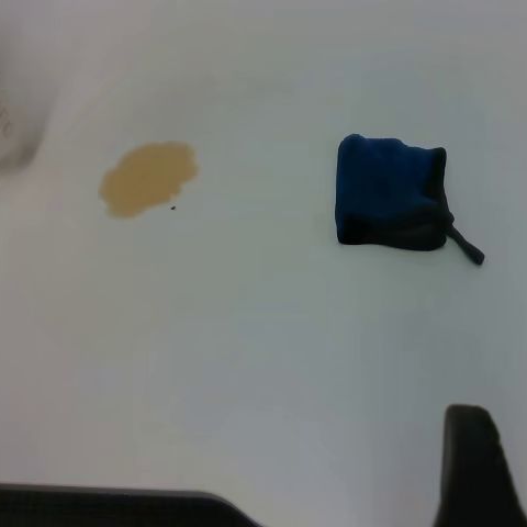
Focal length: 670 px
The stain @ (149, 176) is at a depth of six hundred eighteen millimetres.
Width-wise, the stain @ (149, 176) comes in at ninety-one millimetres.
